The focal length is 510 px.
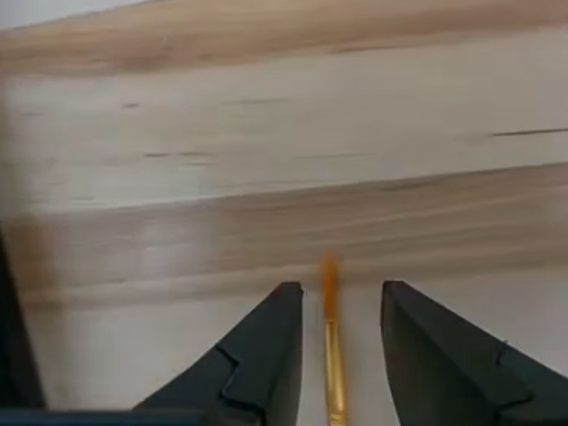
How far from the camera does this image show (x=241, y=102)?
110mm

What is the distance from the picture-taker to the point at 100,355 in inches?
5.29

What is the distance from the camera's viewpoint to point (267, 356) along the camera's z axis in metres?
0.071

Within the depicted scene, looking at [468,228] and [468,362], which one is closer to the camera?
[468,362]

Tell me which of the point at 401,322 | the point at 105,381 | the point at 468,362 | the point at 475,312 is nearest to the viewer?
the point at 468,362

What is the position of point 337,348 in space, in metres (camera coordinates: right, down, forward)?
(0.013, 0.032, 0.117)

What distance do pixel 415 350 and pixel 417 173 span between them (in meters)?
0.039

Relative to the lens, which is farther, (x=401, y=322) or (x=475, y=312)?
(x=475, y=312)

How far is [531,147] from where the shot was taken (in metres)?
0.099

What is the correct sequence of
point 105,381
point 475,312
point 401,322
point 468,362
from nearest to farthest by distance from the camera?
point 468,362 < point 401,322 < point 475,312 < point 105,381

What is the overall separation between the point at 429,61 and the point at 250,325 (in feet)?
0.202

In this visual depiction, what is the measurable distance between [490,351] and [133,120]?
88 millimetres

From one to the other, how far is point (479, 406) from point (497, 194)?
5.3 cm

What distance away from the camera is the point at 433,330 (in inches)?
3.13

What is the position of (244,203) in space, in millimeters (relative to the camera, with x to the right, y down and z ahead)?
(-9, -2, 115)

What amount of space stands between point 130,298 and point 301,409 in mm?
51

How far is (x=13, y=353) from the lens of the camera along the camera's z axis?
13.4 cm

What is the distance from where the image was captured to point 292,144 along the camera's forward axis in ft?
0.359

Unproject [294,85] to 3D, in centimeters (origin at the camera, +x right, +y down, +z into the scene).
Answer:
(0.2, -2.7, 10.7)

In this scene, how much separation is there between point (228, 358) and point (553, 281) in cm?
7.2

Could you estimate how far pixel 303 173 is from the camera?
0.362ft

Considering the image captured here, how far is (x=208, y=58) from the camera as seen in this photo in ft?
0.359
